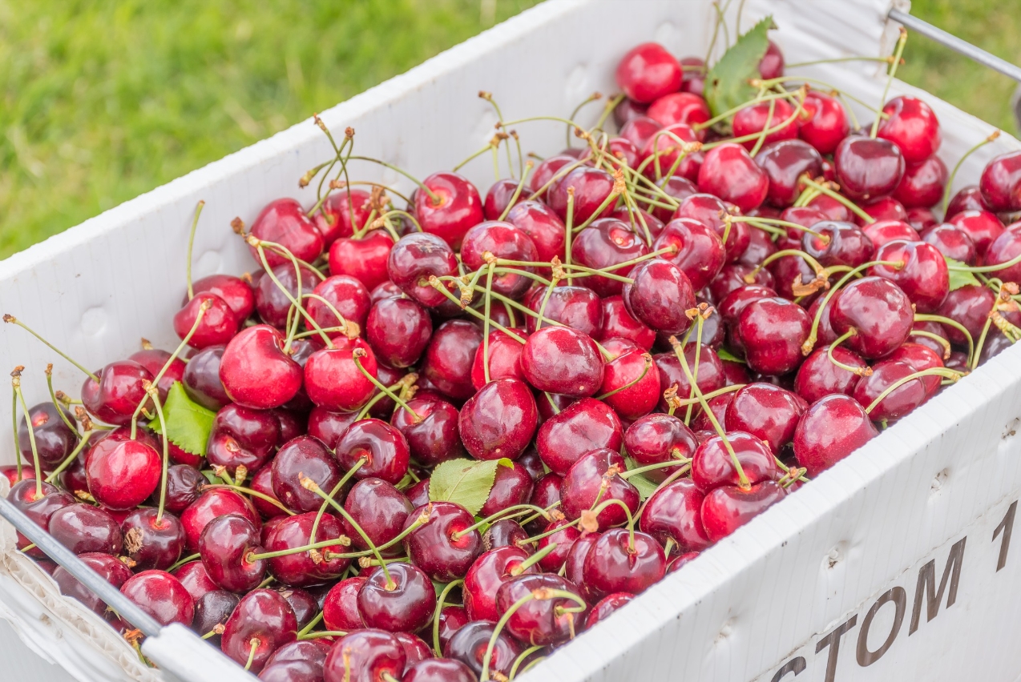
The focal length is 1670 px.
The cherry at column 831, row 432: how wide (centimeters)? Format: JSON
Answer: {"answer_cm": 2.4}
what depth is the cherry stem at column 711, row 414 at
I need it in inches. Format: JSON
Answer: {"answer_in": 18.2}
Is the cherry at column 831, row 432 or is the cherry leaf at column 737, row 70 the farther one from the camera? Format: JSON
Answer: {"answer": "cherry leaf"}
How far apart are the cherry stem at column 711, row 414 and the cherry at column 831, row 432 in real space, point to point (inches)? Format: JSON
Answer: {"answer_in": 1.6}
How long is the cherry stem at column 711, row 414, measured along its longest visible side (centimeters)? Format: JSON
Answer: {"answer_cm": 4.6}
